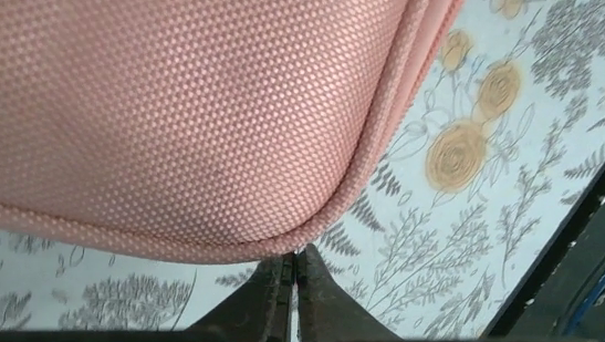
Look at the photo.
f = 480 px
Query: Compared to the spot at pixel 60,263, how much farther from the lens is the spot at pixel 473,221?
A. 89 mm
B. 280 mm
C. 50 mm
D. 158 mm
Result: A. 89 mm
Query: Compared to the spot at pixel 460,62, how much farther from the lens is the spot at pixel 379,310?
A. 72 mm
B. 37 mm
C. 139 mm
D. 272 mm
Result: B. 37 mm
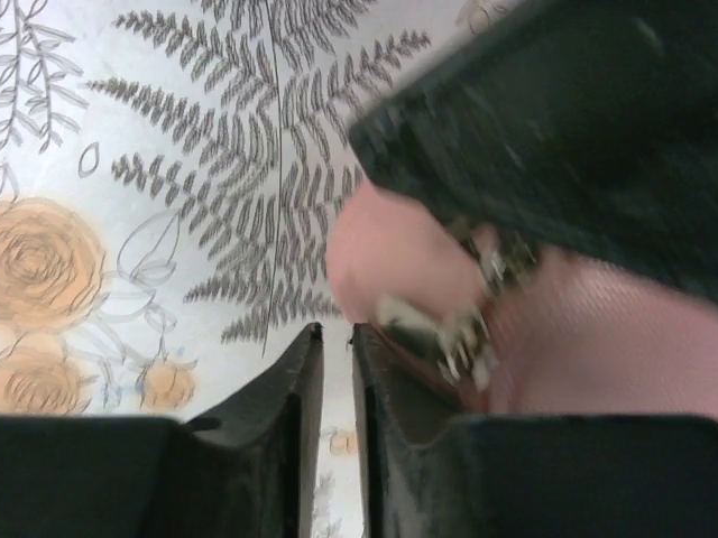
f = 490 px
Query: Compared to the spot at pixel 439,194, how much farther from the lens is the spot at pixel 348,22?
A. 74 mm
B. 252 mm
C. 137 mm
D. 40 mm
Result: A. 74 mm
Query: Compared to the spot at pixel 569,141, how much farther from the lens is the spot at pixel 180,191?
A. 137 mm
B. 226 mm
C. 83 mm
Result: C. 83 mm
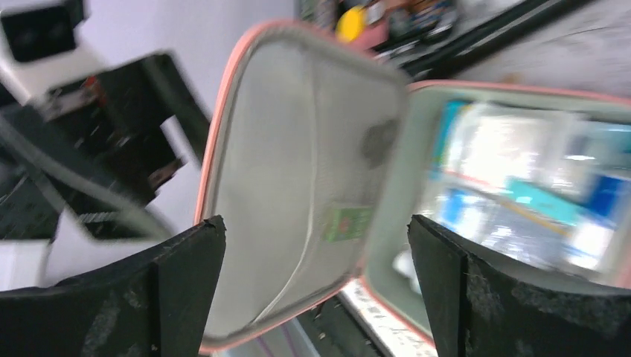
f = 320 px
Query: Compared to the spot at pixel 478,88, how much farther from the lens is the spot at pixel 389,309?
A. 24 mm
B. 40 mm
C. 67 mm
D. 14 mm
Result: C. 67 mm
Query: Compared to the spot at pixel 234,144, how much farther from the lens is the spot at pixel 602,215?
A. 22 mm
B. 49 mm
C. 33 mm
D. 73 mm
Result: B. 49 mm
